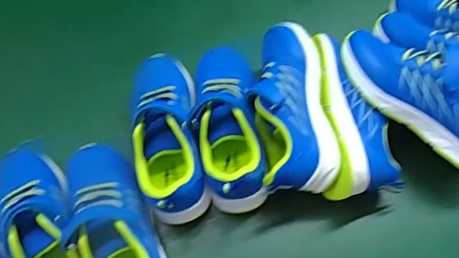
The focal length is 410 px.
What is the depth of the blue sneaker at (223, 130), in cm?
47.3
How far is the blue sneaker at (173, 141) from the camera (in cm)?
47.1
